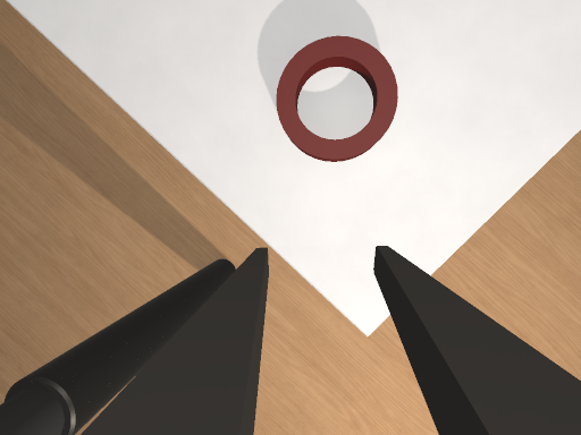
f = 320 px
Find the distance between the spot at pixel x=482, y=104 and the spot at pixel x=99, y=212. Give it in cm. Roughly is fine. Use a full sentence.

In the real scene, the spot at pixel x=482, y=104 and the spot at pixel x=99, y=212 are separated by 111 centimeters, point to point.

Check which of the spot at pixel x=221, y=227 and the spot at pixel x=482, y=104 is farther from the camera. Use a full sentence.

Given the spot at pixel x=221, y=227 and the spot at pixel x=482, y=104, the farther one from the lens is the spot at pixel x=221, y=227.

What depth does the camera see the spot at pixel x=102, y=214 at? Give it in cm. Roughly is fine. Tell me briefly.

The depth of the spot at pixel x=102, y=214 is 105 centimeters.

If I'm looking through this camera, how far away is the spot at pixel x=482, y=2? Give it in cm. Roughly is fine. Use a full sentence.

Looking through the camera, the spot at pixel x=482, y=2 is about 30 centimeters away.

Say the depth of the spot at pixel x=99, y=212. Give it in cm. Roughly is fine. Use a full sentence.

In camera coordinates, the spot at pixel x=99, y=212 has a depth of 105 centimeters.

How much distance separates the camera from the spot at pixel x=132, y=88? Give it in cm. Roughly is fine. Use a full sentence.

From the viewpoint of this photo, the spot at pixel x=132, y=88 is 34 centimeters away.

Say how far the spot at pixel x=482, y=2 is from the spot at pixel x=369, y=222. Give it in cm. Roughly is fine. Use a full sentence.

The actual distance between the spot at pixel x=482, y=2 and the spot at pixel x=369, y=222 is close to 23 centimeters.

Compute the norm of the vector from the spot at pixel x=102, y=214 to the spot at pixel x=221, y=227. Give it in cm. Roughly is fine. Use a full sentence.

The spot at pixel x=221, y=227 lies at a distance from the spot at pixel x=102, y=214 of about 41 centimeters.

